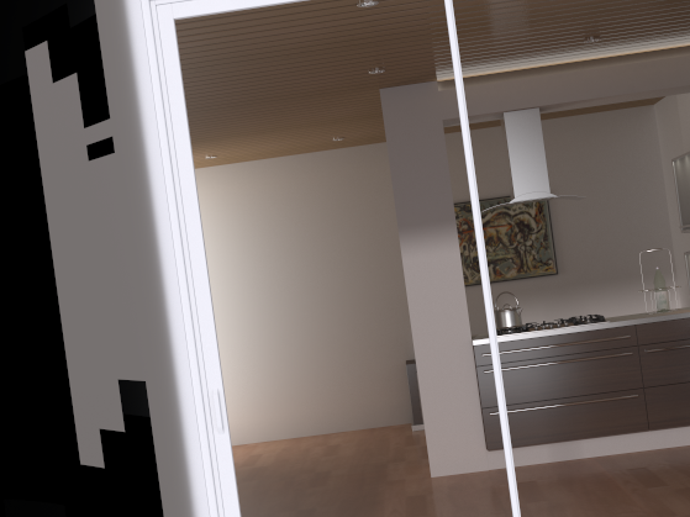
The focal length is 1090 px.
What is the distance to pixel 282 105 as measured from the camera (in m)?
7.71

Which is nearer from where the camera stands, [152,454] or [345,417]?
[152,454]

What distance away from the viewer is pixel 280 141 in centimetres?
949

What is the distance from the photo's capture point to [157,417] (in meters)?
4.13

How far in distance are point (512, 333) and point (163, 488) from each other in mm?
3816

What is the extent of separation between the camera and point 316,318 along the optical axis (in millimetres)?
10511

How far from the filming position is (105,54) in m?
4.17

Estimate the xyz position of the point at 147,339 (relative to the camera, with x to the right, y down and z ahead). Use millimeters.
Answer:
(-748, 309, 4141)

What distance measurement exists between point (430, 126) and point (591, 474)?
8.40 feet

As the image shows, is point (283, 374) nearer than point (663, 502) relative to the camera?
No

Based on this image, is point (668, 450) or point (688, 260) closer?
point (668, 450)

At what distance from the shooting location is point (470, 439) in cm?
749

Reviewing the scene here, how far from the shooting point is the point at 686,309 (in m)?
7.74

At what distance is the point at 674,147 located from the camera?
9.83 metres

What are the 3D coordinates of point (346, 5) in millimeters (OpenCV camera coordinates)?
(6, -1194, 5209)

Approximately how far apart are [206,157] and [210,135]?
1.23 m

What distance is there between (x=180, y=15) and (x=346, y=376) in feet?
21.8

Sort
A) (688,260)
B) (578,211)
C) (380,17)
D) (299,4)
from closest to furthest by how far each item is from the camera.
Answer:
1. (299,4)
2. (380,17)
3. (688,260)
4. (578,211)

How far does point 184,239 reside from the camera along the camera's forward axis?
4.16 metres

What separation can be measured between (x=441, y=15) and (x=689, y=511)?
9.37ft

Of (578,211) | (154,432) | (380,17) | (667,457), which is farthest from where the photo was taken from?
(578,211)

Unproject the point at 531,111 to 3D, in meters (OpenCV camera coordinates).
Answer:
(1.29, -1.01, 7.58)

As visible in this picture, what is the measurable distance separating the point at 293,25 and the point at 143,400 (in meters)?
2.20
